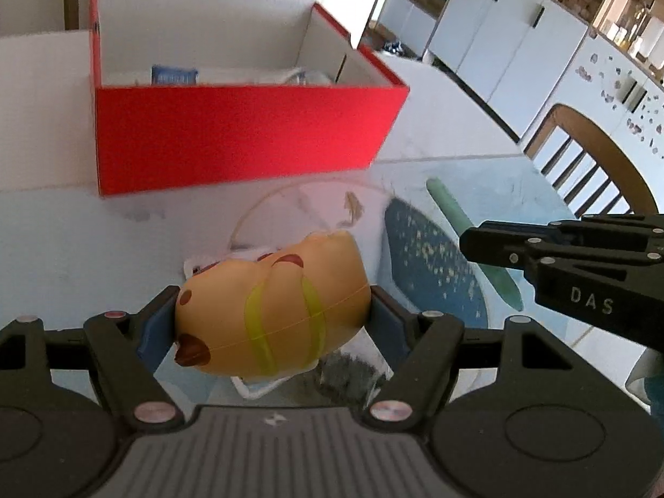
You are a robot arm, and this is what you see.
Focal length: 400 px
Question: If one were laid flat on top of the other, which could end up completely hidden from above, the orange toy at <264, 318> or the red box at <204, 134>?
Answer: the orange toy

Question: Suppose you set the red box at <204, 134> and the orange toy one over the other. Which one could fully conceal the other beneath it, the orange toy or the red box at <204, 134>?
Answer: the red box

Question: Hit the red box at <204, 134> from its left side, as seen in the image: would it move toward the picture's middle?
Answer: yes

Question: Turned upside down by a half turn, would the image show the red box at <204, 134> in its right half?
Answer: yes

